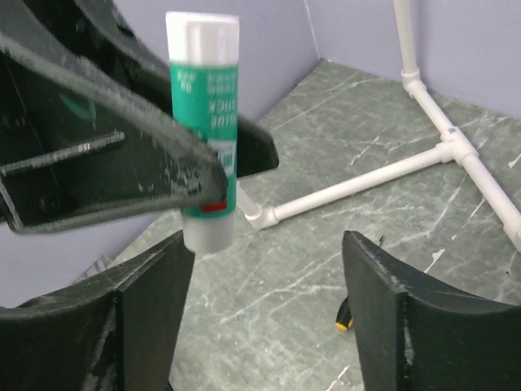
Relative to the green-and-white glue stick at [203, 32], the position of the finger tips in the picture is lower.
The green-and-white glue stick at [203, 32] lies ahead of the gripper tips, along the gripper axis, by 1.0 centimeters.
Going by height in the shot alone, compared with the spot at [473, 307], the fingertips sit higher.
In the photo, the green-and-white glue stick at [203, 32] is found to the left of the gripper.
